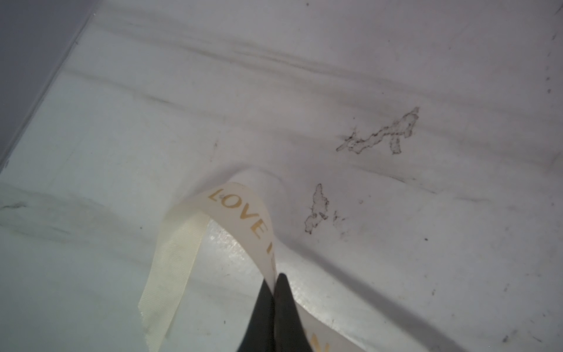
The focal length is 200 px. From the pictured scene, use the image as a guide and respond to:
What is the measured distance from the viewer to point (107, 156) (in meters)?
0.126

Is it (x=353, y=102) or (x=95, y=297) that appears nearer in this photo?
(x=353, y=102)

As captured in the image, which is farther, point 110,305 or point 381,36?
point 110,305

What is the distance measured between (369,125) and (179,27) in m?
0.123

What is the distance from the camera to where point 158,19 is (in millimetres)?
117

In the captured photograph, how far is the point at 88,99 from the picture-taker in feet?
0.408

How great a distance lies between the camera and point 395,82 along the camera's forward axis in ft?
0.358

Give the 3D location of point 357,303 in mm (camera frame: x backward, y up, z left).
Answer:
(-120, -74, -49)

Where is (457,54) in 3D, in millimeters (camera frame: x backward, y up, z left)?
(-106, 59, -97)

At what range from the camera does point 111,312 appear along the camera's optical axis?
0.134m

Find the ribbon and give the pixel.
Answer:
[243,213]

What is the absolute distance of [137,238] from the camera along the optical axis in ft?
0.422

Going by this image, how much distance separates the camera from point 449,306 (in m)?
0.116

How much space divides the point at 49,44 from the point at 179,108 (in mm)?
94

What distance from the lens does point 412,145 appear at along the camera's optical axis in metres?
0.111

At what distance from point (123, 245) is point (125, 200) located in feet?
0.093

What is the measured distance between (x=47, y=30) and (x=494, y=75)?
263mm
